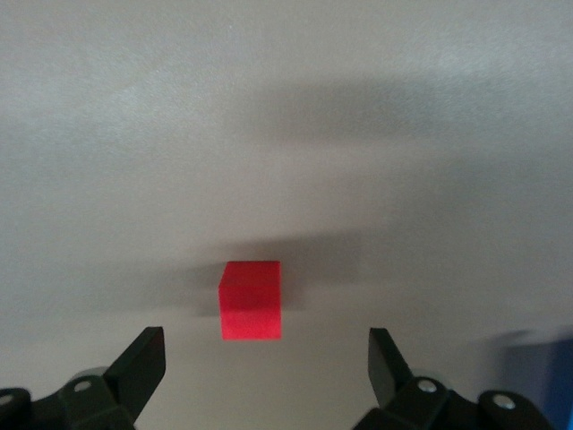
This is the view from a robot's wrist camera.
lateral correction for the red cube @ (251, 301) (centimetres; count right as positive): -1
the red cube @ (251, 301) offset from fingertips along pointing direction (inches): 1
